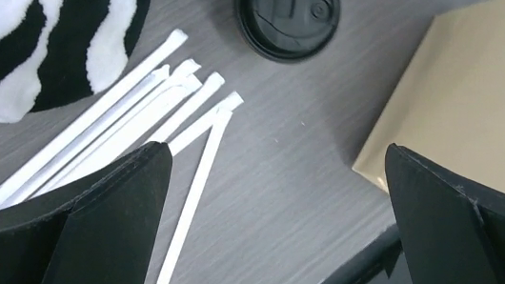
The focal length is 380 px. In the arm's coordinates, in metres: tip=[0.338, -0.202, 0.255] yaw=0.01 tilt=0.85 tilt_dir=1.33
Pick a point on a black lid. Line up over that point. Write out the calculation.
Black lid: pixel (287, 4)
Going straight down, the gripper lands at: (215, 109)
Offset right in the image ≈ 0.045 m
Offset up in the image ≈ 0.088 m
Image right, in the arm's axes = (cos(yaw), sin(yaw)) = (cos(0.01), sin(0.01)) = (1.000, 0.010)
Image up, in the arm's axes = (-sin(yaw), cos(yaw)) = (-0.010, 1.000)
Move = offset right × image right + offset up × image up = 0.045 × (1.000, 0.010) + 0.088 × (-0.010, 1.000) = (0.044, 0.088) m
Target = tip + move = (0.338, -0.202) + (0.044, 0.088) = (0.382, -0.114) m
Distance to move = √(0.044² + 0.088²) = 0.098 m
Already lined up (within 0.02 m)? 0.098 ≥ 0.02, so no
